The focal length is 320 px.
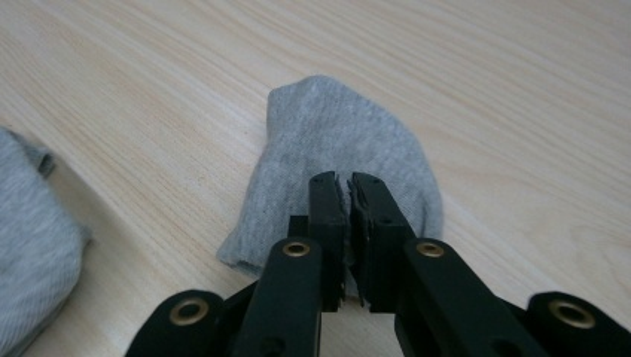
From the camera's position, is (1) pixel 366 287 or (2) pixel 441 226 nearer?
(1) pixel 366 287

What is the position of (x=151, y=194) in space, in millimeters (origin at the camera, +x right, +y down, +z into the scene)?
(-69, 7, 136)

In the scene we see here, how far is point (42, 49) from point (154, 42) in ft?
0.185

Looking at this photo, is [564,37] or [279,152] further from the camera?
[564,37]

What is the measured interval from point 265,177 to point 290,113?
2.8 cm

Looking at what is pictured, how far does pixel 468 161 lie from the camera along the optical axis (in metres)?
0.159

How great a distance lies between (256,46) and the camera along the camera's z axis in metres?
0.187

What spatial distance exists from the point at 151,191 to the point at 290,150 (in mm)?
73

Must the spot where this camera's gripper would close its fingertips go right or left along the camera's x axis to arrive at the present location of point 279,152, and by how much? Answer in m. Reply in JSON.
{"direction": "left", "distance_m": 0.020}

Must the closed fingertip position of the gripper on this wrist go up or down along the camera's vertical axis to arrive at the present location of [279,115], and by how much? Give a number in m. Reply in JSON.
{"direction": "up", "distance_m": 0.030}

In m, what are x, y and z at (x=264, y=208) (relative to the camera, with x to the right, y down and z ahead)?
(-0.015, 0.009, 0.093)

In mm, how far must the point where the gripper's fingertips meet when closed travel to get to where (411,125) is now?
77

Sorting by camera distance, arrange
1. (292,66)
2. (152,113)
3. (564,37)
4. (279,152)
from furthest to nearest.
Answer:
(564,37), (292,66), (152,113), (279,152)

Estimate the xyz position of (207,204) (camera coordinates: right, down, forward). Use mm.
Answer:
(-45, 11, 136)

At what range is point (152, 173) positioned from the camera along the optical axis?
14.1 cm

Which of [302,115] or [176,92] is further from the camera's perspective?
[176,92]

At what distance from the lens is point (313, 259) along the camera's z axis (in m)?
0.065

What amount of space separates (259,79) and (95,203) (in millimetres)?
97

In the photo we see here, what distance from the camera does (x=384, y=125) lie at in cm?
11.5

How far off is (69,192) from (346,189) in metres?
0.117

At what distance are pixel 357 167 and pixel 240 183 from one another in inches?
2.42

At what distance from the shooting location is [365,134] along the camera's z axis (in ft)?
0.364

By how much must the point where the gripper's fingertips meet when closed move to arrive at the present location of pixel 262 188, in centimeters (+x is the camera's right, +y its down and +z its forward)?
(-2.4, -0.4, -1.7)

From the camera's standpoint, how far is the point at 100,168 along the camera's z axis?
14.0 cm

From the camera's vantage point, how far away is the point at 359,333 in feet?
0.383

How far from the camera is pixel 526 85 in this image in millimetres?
191

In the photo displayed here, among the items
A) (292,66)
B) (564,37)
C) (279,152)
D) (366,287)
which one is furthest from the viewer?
(564,37)
